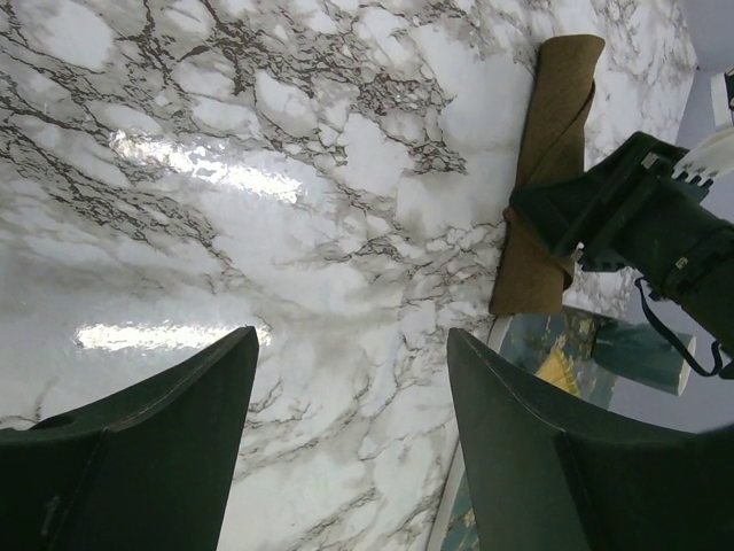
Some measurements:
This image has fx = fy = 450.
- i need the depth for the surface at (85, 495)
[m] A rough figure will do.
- approx. 0.06 m
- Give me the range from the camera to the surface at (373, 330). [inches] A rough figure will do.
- approx. 12 in
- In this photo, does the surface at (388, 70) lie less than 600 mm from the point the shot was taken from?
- yes
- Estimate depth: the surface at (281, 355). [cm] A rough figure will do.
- approx. 26 cm
